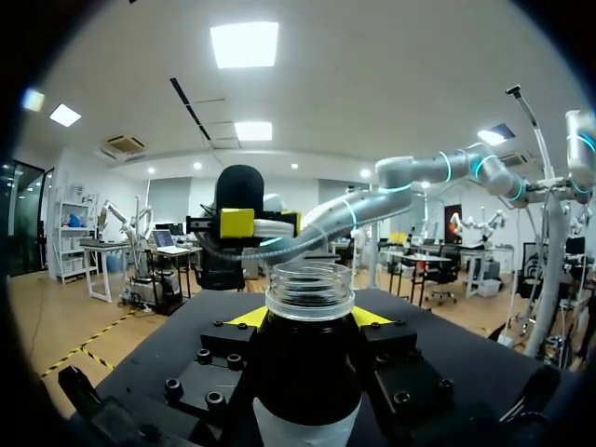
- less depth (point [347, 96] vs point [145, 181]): point [347, 96]
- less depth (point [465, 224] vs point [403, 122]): point [403, 122]
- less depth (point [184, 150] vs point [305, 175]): point [184, 150]
